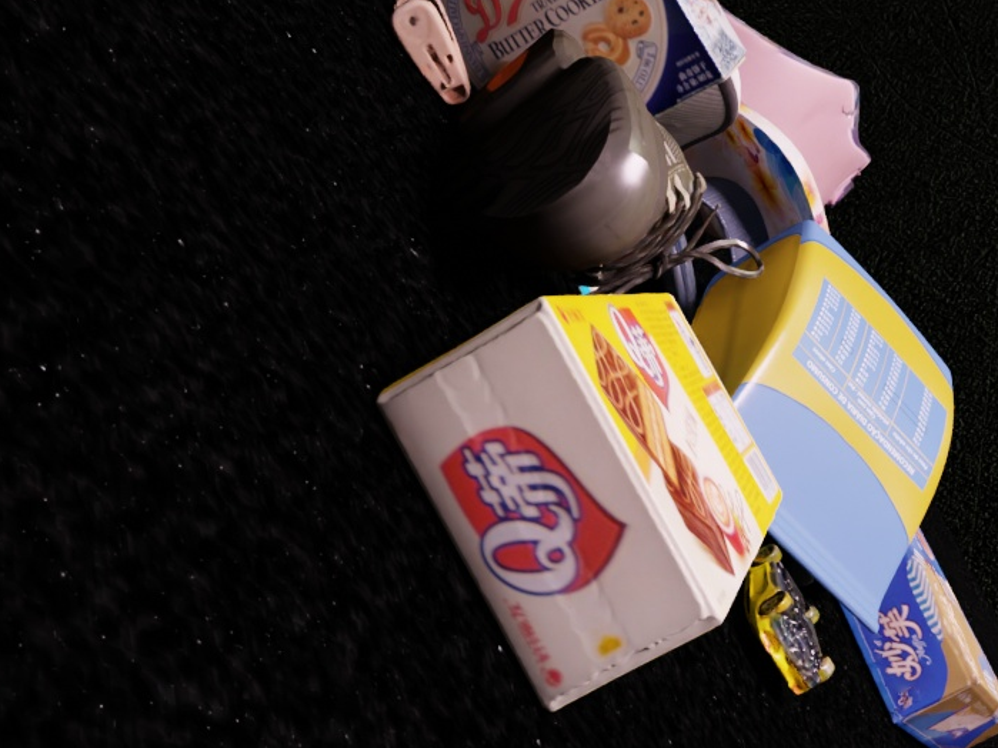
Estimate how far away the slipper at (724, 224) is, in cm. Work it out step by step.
Opposite edges: (663, 284), (752, 195)
Actual size across the line of sight ≈ 9.2 cm
Size in pixels = sqrt((752 - 663)^2 + (284 - 195)^2) = 126 px
Focal length ≈ 1310 px
Depth = focal length * actual size / size in pixels = 1310 * 9.2 / 126 = 95.7 cm
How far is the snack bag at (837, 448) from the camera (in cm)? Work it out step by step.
Opposite edges: (710, 284), (913, 539)
Actual size across the line of sight ≈ 19.4 cm
Size in pixels = sqrt((913 - 710)^2 + (539 - 284)^2) = 326 px
Depth = focal length * actual size / size in pixels = 1310 * 19.4 / 326 = 78.0 cm
